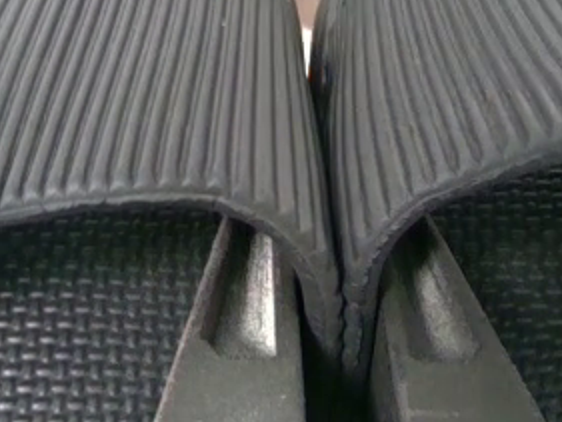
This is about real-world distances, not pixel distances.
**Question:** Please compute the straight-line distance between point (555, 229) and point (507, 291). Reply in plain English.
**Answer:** A string stretched from point (555, 229) to point (507, 291) would measure 1.5 centimetres.

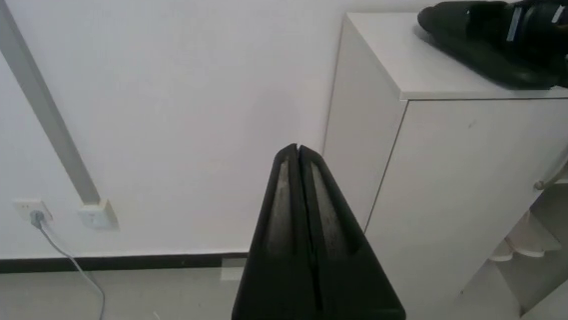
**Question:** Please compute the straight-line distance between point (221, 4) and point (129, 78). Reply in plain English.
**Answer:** A string stretched from point (221, 4) to point (129, 78) would measure 24.9 centimetres.

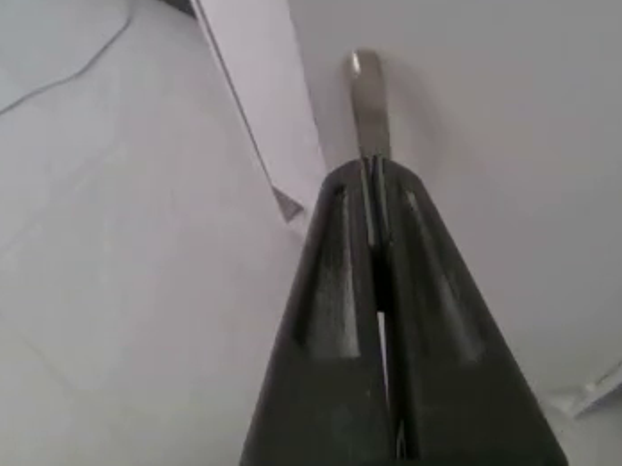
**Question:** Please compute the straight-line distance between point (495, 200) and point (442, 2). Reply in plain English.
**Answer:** A string stretched from point (495, 200) to point (442, 2) would measure 15.6 centimetres.

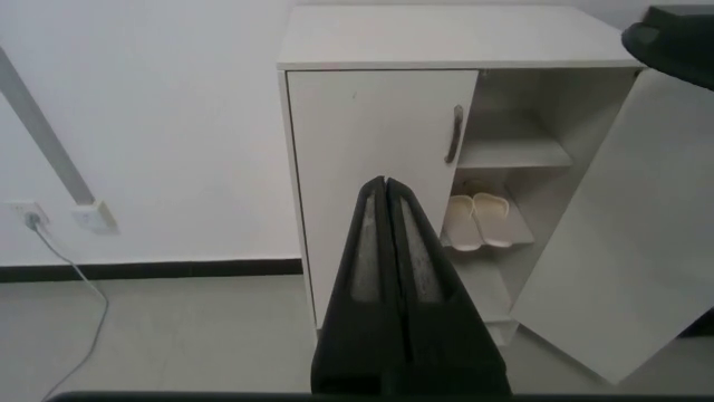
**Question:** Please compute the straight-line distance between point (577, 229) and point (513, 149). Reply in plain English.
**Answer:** A string stretched from point (577, 229) to point (513, 149) would measure 21.2 centimetres.

